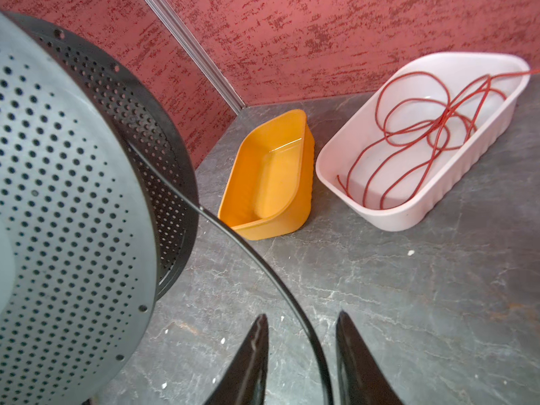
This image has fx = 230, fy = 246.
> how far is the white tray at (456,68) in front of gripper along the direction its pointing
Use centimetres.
29.0 cm
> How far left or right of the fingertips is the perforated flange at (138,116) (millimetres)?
left: 97 mm
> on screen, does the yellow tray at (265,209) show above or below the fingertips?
above
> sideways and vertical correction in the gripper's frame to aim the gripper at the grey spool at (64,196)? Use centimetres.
left: 9.2 cm and up: 4.7 cm
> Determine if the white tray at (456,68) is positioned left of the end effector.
no
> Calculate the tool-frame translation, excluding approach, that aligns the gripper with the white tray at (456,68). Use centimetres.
right: 22.1 cm and up: 9.4 cm
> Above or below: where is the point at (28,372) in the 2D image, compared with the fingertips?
below
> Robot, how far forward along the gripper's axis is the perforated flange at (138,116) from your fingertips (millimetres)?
88 mm
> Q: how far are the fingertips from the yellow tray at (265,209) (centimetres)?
35.6 cm
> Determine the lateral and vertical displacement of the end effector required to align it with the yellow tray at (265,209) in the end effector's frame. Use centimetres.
left: 6.0 cm and down: 13.2 cm
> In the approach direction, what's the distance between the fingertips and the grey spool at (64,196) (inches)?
0.8 in
